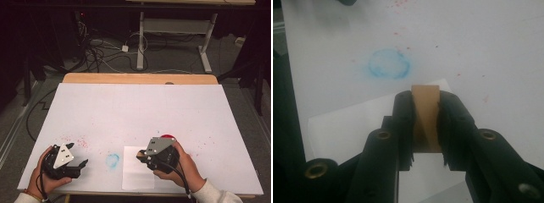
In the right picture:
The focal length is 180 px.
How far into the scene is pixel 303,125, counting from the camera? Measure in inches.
6.9 inches
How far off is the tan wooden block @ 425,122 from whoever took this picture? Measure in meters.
0.098 meters
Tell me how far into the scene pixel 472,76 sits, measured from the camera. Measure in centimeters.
22.7 centimeters
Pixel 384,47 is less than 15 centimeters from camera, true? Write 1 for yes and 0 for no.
0
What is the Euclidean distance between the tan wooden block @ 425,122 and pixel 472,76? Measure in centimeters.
15.3 centimeters
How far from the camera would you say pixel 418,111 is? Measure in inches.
3.9 inches
